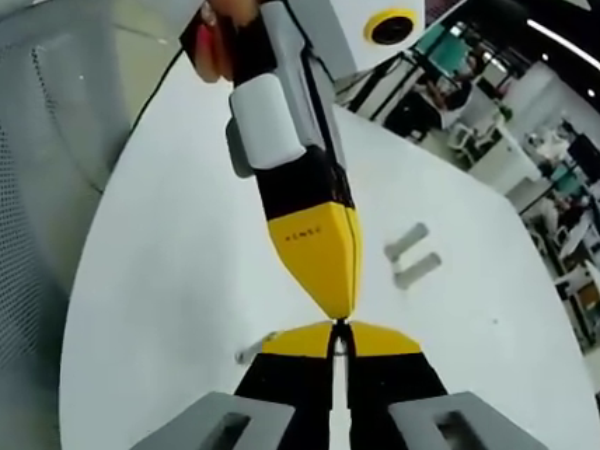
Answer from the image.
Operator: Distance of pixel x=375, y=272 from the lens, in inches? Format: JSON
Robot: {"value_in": 14.3}
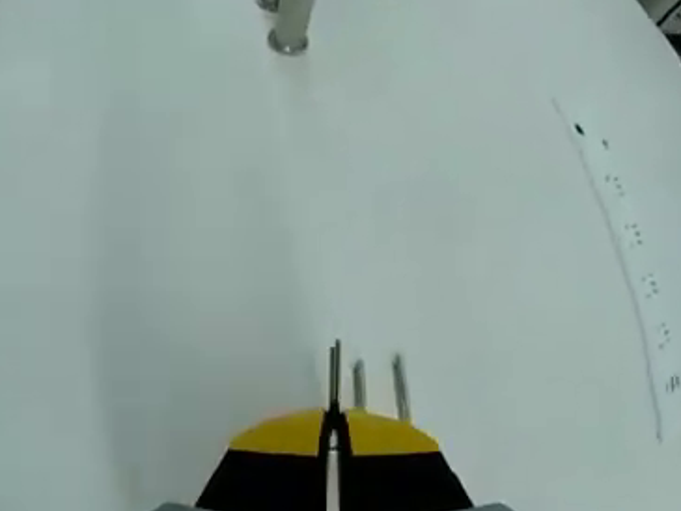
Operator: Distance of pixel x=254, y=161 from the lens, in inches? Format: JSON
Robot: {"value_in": 7.4}
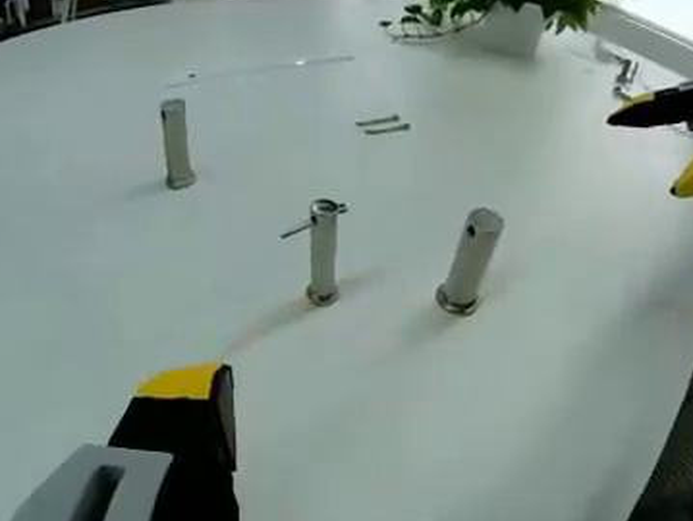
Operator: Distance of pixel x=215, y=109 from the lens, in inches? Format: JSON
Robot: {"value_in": 15.9}
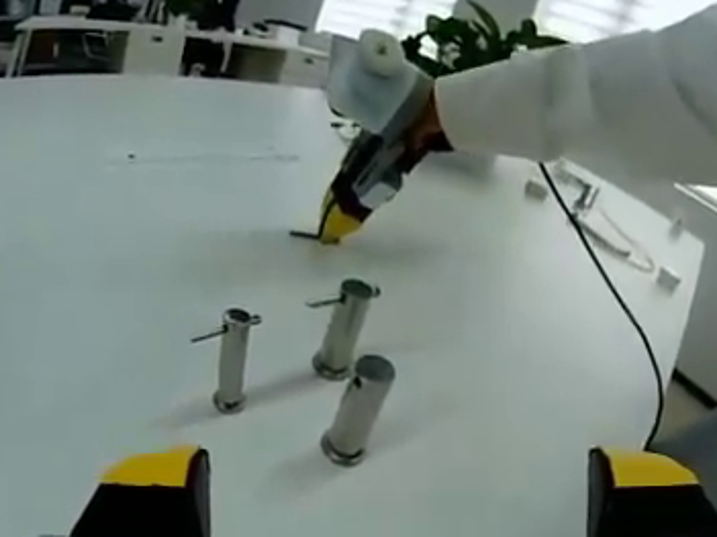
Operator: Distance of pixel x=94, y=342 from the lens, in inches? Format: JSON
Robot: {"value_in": 9.2}
